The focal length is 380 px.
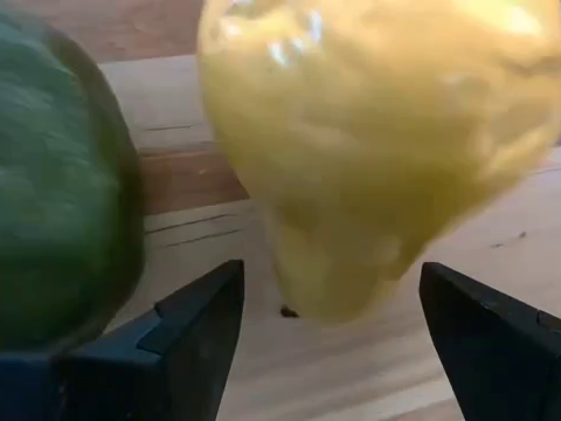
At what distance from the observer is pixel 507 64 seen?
2.65 inches

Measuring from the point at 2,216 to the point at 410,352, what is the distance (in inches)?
4.88

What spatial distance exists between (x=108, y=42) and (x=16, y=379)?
9.4cm

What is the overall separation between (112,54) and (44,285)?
6.5cm

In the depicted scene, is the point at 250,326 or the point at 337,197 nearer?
the point at 337,197

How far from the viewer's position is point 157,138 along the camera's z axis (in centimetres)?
10.9

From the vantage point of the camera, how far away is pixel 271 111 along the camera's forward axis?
6.8cm

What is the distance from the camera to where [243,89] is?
69mm

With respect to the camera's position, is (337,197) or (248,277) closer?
(337,197)

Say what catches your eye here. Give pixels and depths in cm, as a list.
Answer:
- dark green fruit (23, 176): 7.2 cm
- yellow fruit (379, 139): 6.8 cm

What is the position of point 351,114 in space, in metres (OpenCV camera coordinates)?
(0.013, -0.017, 0.066)

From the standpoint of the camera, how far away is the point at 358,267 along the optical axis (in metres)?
0.091

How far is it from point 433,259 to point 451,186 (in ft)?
0.203

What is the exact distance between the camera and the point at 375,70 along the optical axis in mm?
64

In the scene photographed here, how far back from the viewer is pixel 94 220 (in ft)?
0.247

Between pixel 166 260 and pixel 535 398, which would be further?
pixel 166 260

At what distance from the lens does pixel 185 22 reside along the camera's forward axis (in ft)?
0.350

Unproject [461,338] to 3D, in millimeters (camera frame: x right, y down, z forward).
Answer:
(41, 29, 82)
